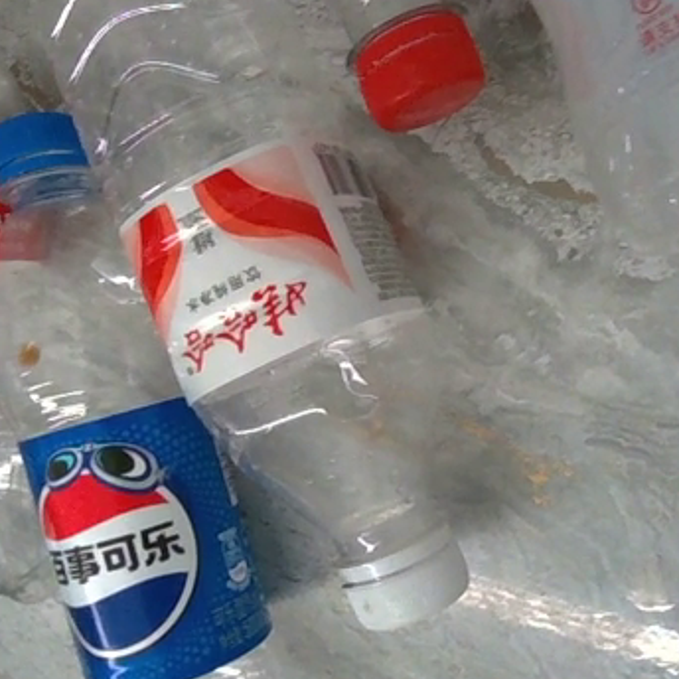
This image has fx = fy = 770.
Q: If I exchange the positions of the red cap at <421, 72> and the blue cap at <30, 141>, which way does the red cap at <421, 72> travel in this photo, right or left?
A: left
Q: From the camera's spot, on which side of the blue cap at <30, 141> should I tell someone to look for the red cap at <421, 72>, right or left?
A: right
